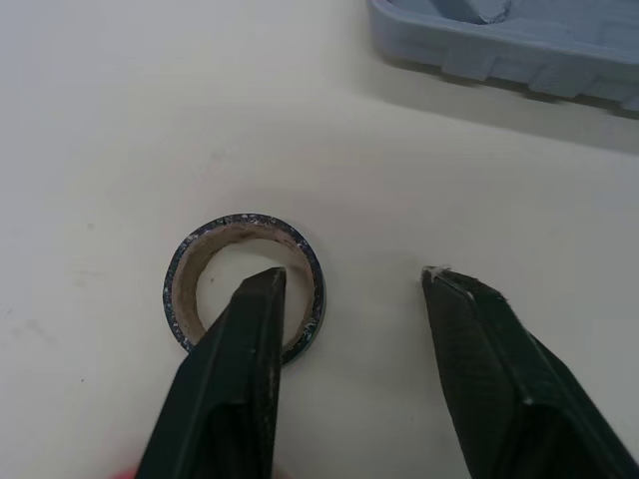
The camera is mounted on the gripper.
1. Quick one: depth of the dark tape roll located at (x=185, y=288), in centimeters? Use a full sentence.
From the lens, the dark tape roll located at (x=185, y=288) is about 10.6 centimeters away.
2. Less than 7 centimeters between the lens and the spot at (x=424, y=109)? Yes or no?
no
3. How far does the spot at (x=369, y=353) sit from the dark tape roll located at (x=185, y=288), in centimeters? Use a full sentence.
Taking depth into account, the dark tape roll located at (x=185, y=288) and the spot at (x=369, y=353) are 5.3 centimeters apart.
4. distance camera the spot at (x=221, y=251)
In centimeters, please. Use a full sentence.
Along the camera's viewing axis, the spot at (x=221, y=251) is 11.4 centimeters out.
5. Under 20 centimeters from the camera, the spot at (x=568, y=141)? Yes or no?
yes
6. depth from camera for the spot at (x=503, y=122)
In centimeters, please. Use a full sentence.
Relative to the camera, the spot at (x=503, y=122) sits at a depth of 12.1 centimeters.
